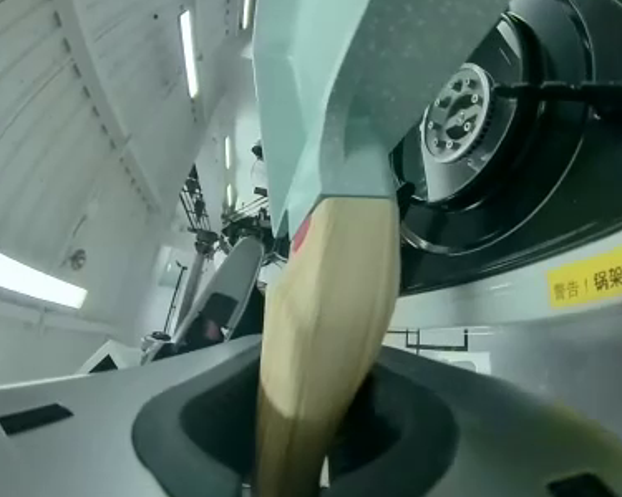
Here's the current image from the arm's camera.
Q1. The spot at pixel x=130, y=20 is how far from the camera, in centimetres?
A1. Approximately 165.7 cm.

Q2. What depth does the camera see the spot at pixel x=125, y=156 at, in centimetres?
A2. Approximately 253.9 cm.

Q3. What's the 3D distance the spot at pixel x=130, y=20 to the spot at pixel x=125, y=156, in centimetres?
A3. Approximately 165.0 cm.

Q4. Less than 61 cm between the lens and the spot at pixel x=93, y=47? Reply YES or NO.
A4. NO.

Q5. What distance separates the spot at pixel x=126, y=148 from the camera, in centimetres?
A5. Approximately 238.4 cm.

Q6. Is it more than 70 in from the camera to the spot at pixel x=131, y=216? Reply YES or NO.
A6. YES.

